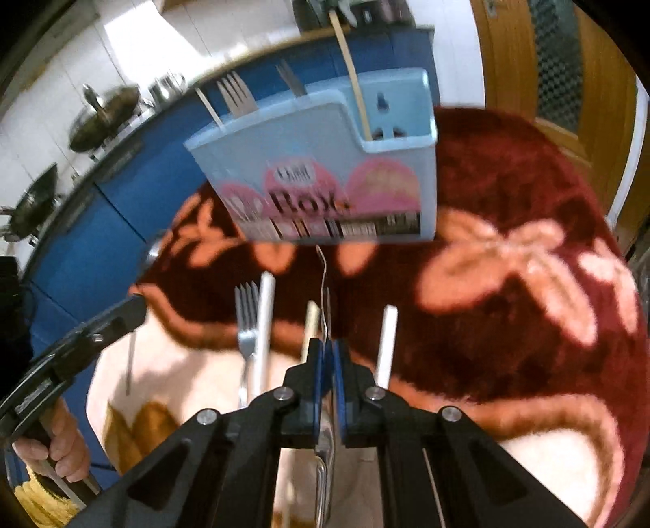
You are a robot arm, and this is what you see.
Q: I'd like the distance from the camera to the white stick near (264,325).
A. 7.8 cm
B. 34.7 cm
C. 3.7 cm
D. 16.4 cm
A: D. 16.4 cm
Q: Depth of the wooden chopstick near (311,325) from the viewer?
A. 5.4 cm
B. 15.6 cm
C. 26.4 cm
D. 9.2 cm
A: B. 15.6 cm
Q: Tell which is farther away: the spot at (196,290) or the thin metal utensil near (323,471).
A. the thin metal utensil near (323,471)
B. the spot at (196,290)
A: B. the spot at (196,290)
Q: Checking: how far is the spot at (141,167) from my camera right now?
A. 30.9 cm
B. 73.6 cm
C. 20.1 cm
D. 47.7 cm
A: D. 47.7 cm
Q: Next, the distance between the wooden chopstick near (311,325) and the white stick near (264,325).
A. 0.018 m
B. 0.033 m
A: B. 0.033 m
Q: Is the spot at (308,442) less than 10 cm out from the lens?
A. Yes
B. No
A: A. Yes
